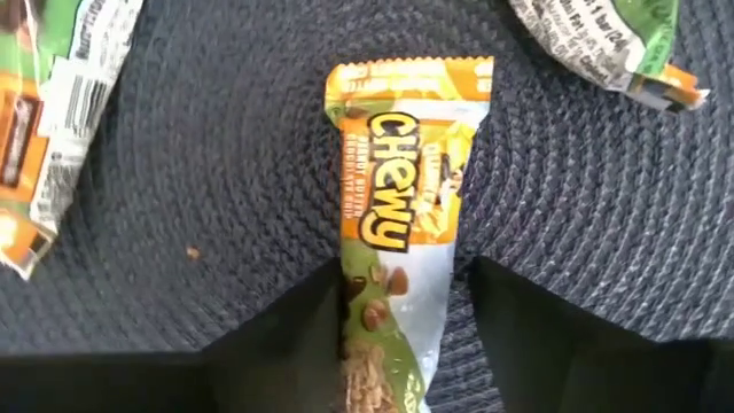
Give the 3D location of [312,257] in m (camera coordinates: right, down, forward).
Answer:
(-0.018, 0.015, 0.112)

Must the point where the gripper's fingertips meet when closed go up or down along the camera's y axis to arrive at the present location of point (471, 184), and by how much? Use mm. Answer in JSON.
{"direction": "up", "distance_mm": 25}

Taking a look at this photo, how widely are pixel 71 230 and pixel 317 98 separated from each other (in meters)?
0.085

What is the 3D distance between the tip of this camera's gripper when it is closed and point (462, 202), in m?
0.026

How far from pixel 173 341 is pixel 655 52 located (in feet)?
0.503

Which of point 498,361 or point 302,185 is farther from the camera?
point 302,185

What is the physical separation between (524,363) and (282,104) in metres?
0.089

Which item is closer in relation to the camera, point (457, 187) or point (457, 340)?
point (457, 187)

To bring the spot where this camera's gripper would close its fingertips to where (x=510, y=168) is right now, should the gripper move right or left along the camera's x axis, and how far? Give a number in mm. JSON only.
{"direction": "right", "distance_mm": 30}

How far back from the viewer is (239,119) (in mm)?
108

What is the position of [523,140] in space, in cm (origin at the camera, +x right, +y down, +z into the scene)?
(4.4, -2.0, 10.8)

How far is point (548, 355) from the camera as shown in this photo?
6.6cm

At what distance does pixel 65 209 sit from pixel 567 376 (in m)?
0.138

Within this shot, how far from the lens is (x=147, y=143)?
10.9 centimetres

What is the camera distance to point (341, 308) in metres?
0.095

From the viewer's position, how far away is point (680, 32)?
0.104 m

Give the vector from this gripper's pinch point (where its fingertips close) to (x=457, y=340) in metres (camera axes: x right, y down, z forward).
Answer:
(0.016, 0.022, 0.004)

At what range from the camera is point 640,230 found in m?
0.110

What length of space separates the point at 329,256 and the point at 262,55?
0.061m

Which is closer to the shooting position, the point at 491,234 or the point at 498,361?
the point at 498,361

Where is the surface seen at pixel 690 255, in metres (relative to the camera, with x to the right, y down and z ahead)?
(0.096, 0.014, 0.111)

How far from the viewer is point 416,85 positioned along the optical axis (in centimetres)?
9.5

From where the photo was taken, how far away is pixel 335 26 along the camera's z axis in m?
0.105

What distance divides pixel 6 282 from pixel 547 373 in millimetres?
152

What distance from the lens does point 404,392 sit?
9.3 cm
